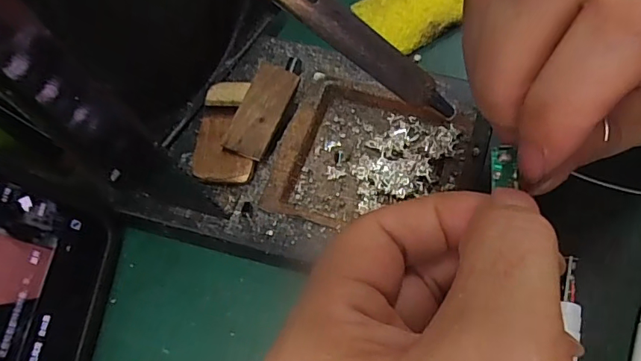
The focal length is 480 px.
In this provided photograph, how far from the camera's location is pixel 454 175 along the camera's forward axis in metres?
0.189

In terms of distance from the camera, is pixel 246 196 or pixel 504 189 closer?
pixel 504 189

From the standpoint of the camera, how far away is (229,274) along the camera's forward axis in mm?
199

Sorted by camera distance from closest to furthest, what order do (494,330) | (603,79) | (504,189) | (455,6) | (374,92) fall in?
(494,330) → (603,79) → (504,189) → (374,92) → (455,6)

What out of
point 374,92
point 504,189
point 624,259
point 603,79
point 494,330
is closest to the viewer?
point 494,330

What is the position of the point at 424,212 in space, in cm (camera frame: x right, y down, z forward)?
(2.9, 0.9, 13.1)

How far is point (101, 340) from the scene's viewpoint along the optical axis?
195 mm

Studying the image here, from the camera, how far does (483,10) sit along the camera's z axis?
0.389 feet

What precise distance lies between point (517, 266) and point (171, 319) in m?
0.149

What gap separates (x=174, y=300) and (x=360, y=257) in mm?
106

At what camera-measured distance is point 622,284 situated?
173 mm

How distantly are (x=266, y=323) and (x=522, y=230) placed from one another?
12.3cm

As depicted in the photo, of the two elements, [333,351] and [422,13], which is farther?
[422,13]

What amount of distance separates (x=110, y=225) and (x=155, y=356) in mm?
55

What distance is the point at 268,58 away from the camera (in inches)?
9.16

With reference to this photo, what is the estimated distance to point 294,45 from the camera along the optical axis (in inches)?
9.18

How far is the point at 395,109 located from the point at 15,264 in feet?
0.493

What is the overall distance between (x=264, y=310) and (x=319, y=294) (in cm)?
8.9

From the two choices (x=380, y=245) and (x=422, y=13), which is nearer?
(x=380, y=245)

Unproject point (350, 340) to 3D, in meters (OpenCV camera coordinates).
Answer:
(0.006, 0.032, 0.095)

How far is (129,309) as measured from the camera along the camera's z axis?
0.199 meters

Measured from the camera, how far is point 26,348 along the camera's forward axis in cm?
17.4

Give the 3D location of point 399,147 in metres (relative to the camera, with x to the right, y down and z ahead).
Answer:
(0.035, -0.014, 0.208)
